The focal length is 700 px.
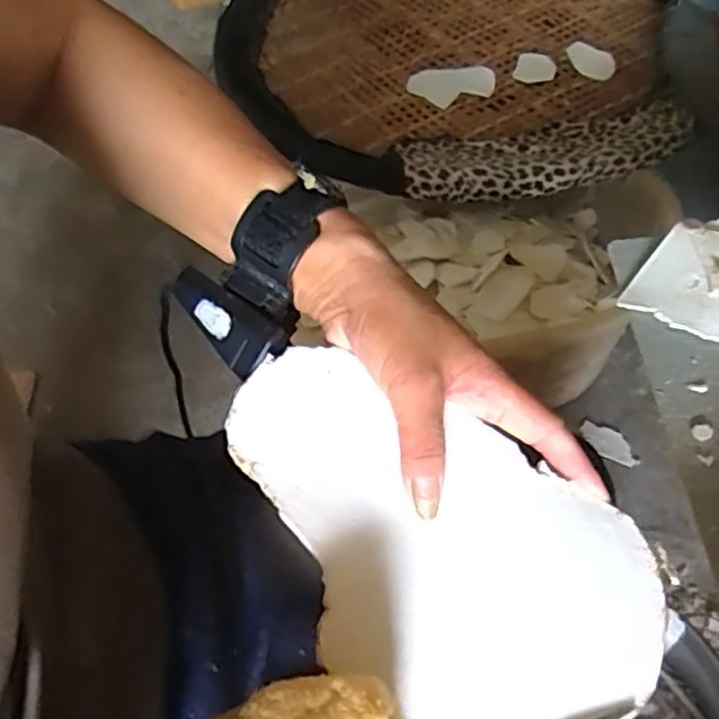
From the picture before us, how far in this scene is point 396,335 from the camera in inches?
12.23

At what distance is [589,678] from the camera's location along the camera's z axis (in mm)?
290

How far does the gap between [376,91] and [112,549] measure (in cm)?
94.2

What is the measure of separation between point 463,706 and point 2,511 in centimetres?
19.2

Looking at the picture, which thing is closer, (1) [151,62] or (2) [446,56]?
(1) [151,62]

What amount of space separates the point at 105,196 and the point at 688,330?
1.35 metres

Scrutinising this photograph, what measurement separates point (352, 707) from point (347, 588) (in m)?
0.06

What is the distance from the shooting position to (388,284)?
317 mm

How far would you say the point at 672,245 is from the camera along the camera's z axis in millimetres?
489

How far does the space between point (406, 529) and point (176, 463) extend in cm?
20.2

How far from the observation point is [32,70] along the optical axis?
1.034ft

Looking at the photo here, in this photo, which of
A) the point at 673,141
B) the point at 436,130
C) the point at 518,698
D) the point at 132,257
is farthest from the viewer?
the point at 132,257

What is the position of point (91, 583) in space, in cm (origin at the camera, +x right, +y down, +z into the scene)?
(-13.5, 11.4, 37.6)

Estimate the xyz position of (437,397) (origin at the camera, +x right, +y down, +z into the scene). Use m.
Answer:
(0.035, 0.016, 0.308)

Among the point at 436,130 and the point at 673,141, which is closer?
the point at 673,141

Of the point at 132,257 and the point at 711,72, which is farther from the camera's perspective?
the point at 132,257

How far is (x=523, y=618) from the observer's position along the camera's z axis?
30.2cm

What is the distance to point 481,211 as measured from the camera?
40.63 inches

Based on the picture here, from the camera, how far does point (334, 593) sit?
0.30 metres

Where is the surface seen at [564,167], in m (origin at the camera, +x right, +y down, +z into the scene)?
(0.281, -0.263, 0.925)

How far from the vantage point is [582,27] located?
4.001 feet

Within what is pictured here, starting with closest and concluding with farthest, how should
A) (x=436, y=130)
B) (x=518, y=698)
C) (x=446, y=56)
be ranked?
(x=518, y=698)
(x=436, y=130)
(x=446, y=56)

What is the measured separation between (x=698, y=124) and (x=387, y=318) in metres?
0.93
